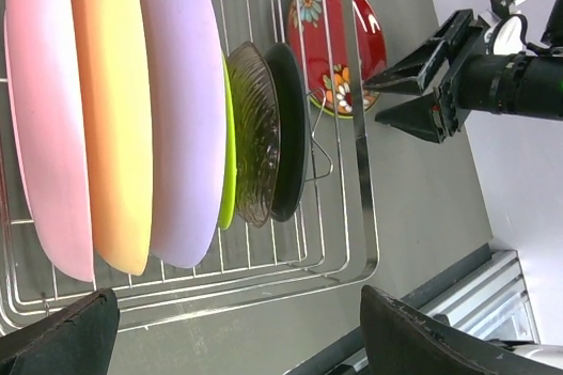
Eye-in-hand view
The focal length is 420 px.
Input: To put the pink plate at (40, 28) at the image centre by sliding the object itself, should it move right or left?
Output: Right
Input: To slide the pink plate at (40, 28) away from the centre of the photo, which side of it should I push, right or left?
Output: Right
